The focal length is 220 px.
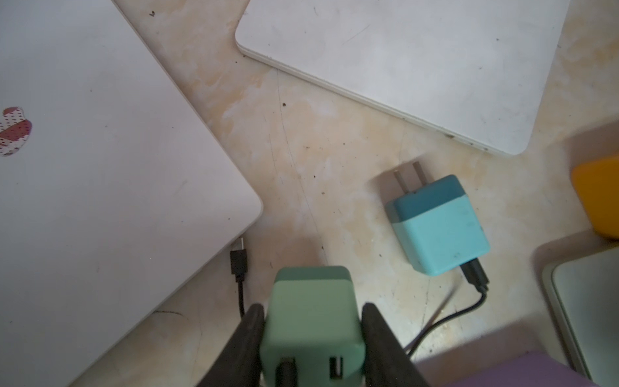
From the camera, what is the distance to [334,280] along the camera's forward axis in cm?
10.9

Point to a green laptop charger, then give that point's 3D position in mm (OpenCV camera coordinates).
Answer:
(312, 323), at (1, 48, 88)

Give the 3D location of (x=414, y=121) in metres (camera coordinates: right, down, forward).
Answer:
(0.073, -0.047, 0.153)

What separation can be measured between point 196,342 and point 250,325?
0.316 ft

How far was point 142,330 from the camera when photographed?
0.487 ft

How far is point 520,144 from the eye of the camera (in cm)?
14.3

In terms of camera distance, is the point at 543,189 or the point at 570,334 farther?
the point at 543,189

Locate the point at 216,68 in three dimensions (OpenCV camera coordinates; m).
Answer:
(-0.072, -0.091, 0.170)

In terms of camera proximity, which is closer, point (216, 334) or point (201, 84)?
point (216, 334)

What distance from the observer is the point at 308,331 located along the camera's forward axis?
0.085 m

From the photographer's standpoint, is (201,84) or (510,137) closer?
(510,137)

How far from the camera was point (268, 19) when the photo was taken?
6.27 inches

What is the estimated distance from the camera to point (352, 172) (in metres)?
0.157

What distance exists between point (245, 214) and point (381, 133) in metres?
0.108

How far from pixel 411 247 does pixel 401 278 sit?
0.029m

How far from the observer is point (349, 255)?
0.492 feet

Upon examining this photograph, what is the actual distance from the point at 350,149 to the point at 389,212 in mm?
49

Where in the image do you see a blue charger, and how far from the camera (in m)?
(436,224), 0.125 m

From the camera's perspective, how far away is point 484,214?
151 millimetres
